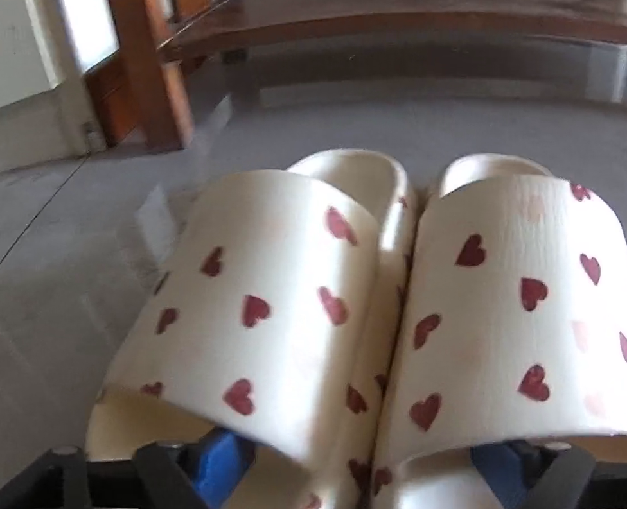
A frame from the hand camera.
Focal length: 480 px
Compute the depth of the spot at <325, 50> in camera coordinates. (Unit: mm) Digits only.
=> 618
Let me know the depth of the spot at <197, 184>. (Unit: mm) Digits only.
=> 382
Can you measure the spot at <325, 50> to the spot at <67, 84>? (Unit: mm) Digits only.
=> 348
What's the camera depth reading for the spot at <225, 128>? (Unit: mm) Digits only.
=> 467
